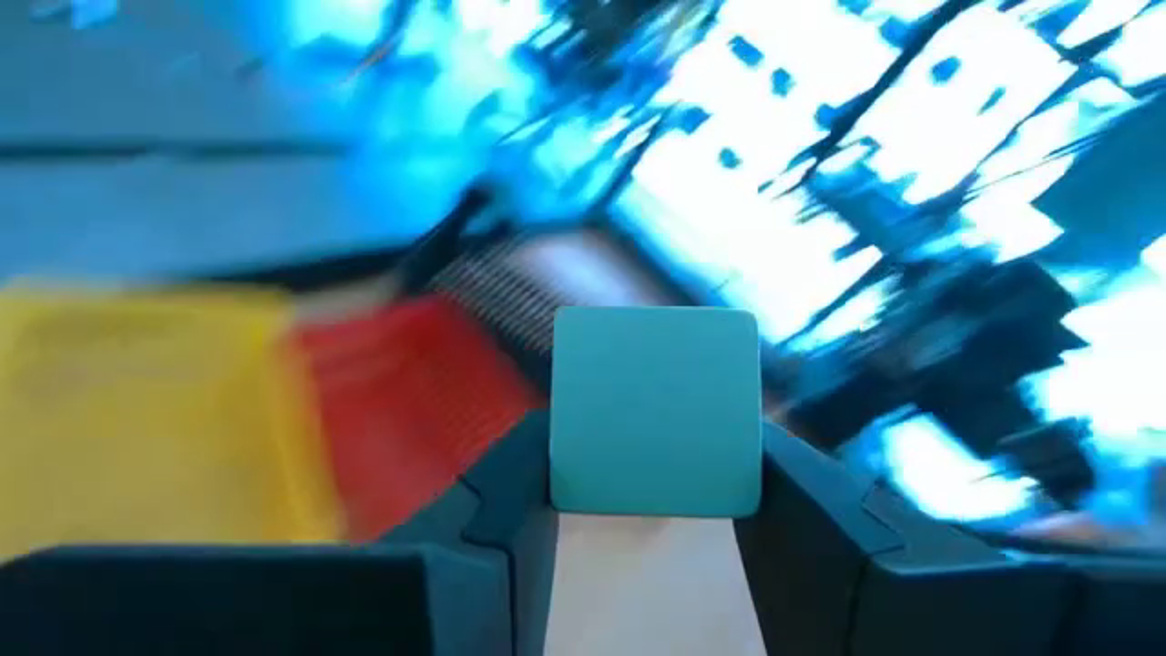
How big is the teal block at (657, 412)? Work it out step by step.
Physical size: about 3.1 cm
Edge pixels: (551, 412), (760, 412)
Size in pixels = 760 - 551 = 209 px
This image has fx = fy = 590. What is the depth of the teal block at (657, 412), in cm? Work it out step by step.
Distance = focal length * physical size / size in pixels = 590 * 3.1 / 209 = 8.8 cm
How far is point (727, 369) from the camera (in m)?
0.088
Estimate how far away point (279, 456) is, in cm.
29.4
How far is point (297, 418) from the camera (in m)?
0.304
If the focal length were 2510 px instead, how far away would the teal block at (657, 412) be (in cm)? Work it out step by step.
Distance = focal length * physical size / size in pixels = 2510 * 3.1 / 209 = 37.2 cm
